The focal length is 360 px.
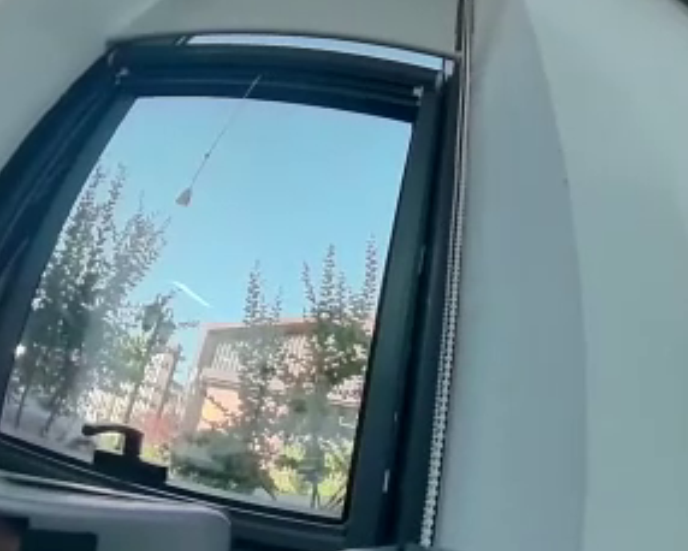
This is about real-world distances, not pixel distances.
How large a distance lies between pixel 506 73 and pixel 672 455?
0.40 m

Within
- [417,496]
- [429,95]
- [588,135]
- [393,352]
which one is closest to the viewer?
[588,135]

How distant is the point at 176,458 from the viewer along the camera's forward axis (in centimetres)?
44.4

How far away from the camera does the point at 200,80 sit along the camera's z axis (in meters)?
0.73

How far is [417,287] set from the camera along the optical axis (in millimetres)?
443

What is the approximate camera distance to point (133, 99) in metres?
0.76

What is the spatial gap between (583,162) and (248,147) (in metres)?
0.58

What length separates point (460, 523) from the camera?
217 mm

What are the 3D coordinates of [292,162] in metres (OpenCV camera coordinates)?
(-0.089, -0.193, 0.641)

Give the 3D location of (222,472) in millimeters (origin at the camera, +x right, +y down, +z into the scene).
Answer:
(-170, 251, 431)

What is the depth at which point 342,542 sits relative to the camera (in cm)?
29.5

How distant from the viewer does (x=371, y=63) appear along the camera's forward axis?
67.3 centimetres

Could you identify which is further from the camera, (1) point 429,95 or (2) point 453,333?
(1) point 429,95

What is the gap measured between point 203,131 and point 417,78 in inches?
15.79

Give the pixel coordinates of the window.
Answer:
[236, 294]

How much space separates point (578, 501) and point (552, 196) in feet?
0.55

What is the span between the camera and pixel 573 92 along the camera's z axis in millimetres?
234

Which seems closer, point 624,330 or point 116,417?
point 624,330
